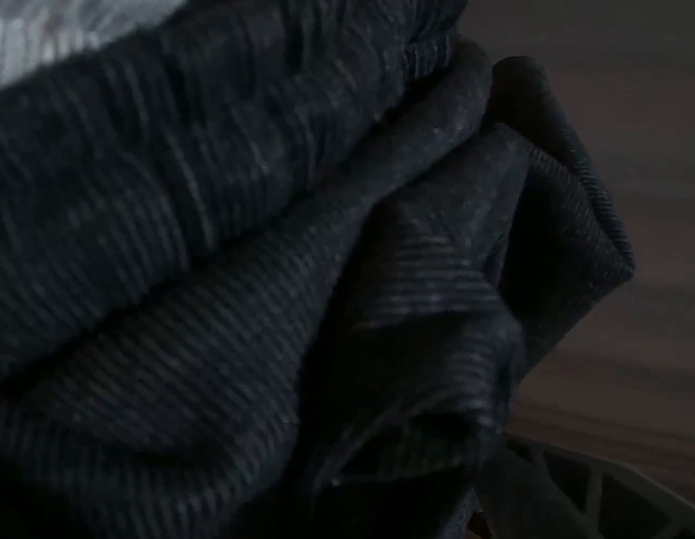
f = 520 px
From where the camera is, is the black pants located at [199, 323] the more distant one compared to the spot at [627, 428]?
no
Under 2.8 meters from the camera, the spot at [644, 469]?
yes
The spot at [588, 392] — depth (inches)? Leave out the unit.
41.5
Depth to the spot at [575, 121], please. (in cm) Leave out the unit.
75.1
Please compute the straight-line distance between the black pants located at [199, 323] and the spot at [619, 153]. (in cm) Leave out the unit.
82.7
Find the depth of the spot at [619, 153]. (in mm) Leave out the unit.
752
